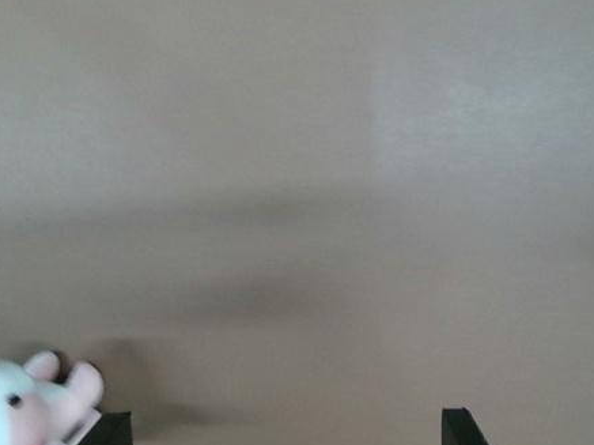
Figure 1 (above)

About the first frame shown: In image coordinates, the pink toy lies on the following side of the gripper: left.
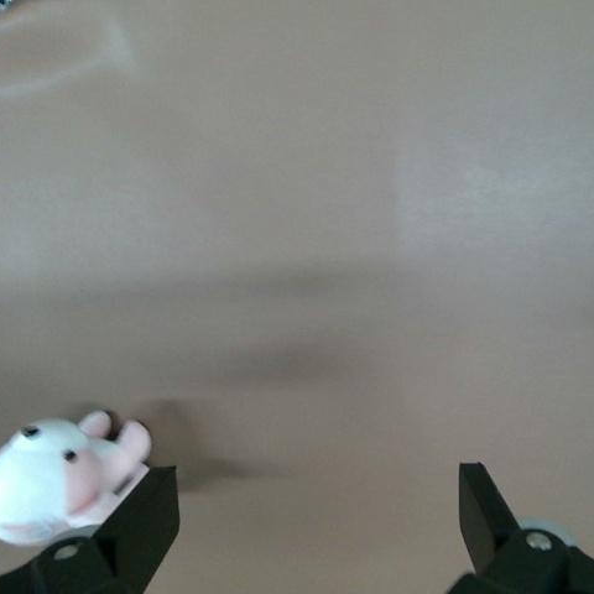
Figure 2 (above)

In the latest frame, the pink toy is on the left.
